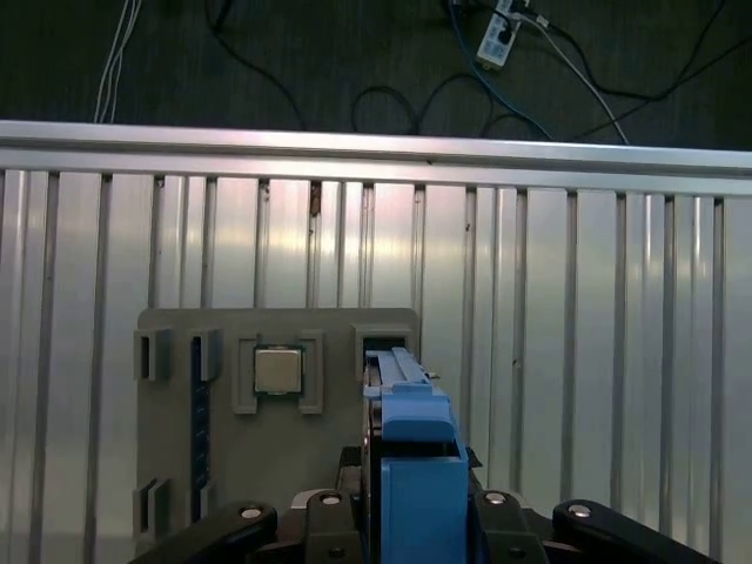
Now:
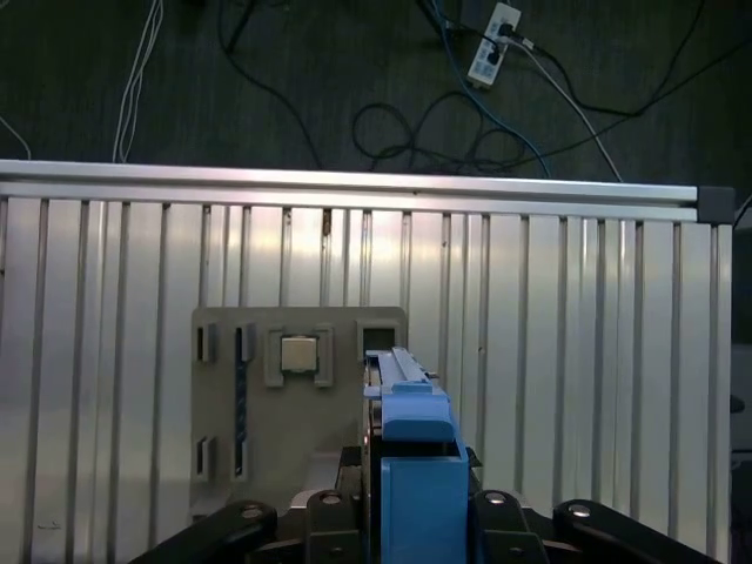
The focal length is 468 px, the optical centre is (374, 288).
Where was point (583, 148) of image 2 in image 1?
[601, 134]
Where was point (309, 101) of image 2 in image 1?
[304, 84]
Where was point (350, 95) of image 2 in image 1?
[349, 77]
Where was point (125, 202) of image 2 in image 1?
[52, 172]
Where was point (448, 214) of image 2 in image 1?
[473, 188]
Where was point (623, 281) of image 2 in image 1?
[698, 273]
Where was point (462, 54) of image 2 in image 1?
[470, 33]
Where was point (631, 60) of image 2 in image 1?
[654, 39]
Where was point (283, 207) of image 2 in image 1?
[259, 178]
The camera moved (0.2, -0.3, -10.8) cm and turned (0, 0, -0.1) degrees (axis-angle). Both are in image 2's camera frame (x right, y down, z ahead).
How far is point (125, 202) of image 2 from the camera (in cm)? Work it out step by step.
Same point in image 1: (52, 172)
Lens distortion: small
Corrected for the turn = (52, 172) rotated by (0, 0, 0.1) degrees = (52, 171)
Shift in x = 52 - 125 = -73 px
Pixels from centre = 52 - 374 = -322 px
Depth = (focal length × move right - pixels from centre × move ahead) / shift = (468 × 0.2 - (-322) × (-10.8)) / (-73) = (93.6 - 3477.6) / (-73) = -3384 / (-73) = 46.4 cm
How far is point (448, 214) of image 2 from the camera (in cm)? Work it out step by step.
Same point in image 1: (473, 188)
Lens distortion: small
Corrected for the turn = (473, 188) rotated by (0, 0, 0.1) degrees = (473, 188)
Shift in y = 188 - 214 = -26 px
Pixels from centre = 188 - 288 = -100 px
Depth = (focal length × move down - pixels from centre × move ahead) / shift = (468 × (-0.3) - (-100) × (-10.8)) / (-26) = (-140.4 - 1080) / (-26) = -1220.4 / (-26) = 46.9 cm
